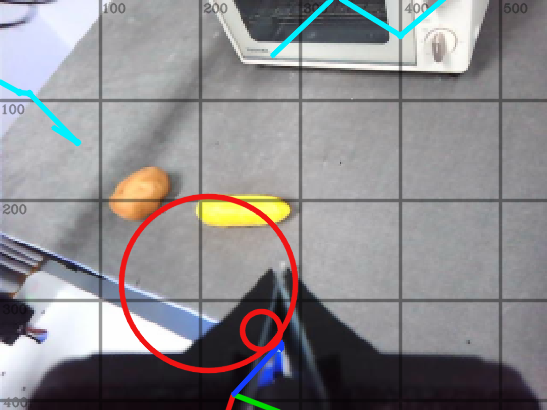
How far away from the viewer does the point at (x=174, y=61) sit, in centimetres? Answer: 78 cm
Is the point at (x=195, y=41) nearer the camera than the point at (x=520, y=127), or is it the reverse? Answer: the point at (x=520, y=127)
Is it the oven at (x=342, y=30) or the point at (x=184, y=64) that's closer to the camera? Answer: the oven at (x=342, y=30)
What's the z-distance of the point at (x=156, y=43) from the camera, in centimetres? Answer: 84 cm
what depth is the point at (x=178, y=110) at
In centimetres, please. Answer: 71 cm
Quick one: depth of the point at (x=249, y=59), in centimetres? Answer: 65 cm
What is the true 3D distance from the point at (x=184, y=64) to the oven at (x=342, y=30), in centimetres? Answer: 37 cm
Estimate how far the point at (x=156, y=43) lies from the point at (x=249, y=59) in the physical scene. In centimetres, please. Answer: 30 cm
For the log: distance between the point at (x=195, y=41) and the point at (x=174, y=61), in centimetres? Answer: 6 cm
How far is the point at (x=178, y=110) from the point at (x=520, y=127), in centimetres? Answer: 54 cm
